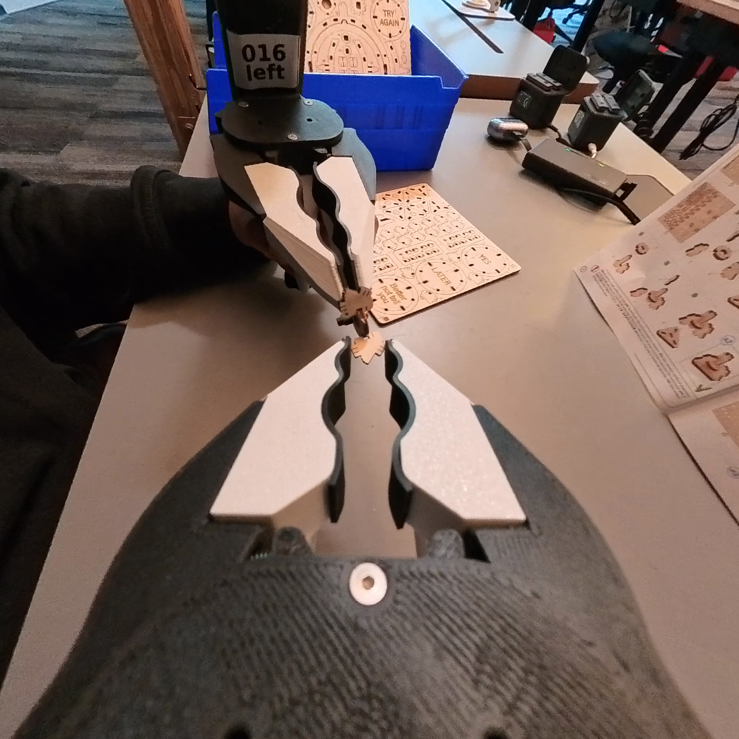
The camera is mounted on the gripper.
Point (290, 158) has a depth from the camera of 18.8 cm.
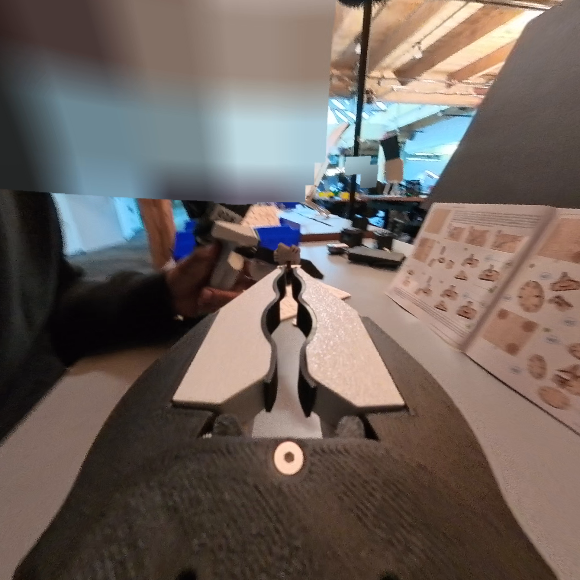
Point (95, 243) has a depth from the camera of 411.7 cm.
